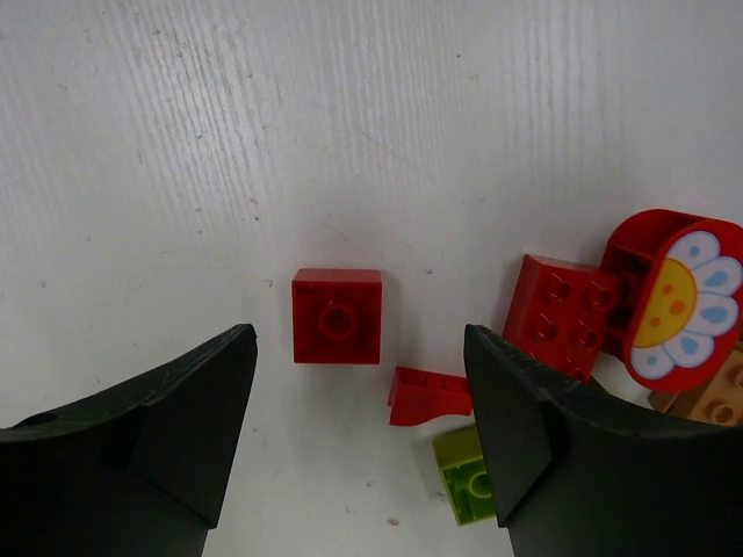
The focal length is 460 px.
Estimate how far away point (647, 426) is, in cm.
6.6
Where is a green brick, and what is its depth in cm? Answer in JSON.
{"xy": [457, 449], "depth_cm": 18.7}
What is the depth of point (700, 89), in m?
0.163
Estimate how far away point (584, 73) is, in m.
0.161
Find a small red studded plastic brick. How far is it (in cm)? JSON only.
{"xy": [337, 302], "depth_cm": 16.3}
